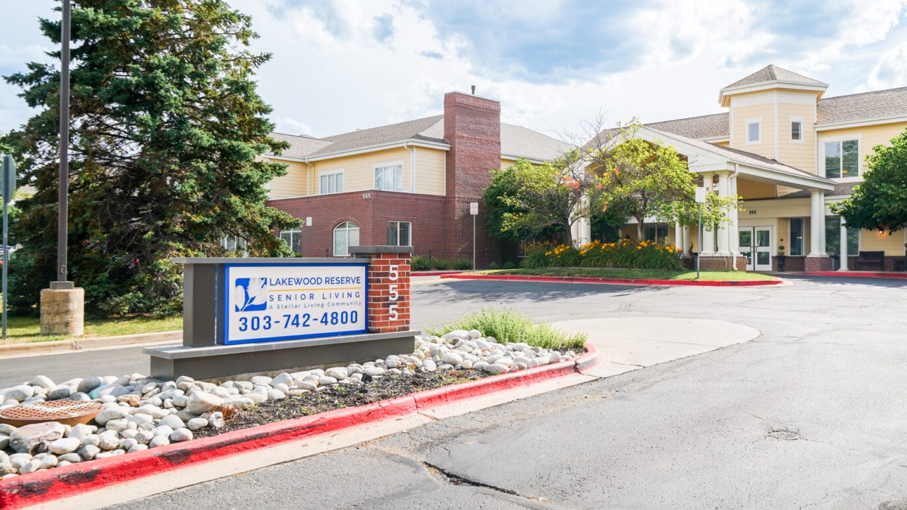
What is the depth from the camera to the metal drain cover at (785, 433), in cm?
614.8
